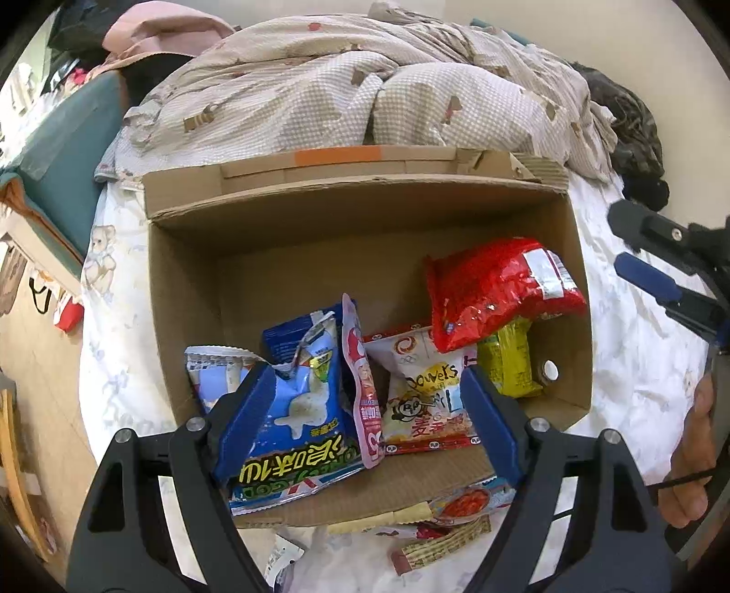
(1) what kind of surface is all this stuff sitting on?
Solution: a bed with a white patterned sheet
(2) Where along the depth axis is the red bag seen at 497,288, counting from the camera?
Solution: 16.0 cm
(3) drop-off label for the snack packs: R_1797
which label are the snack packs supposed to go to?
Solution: the snack packs should go to R_1797.
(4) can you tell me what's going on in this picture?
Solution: a gripper with dark blue pads is held over an open container with colorful snack packages in it, and a few more packages lie just outside.
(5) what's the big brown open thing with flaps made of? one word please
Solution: cardboard
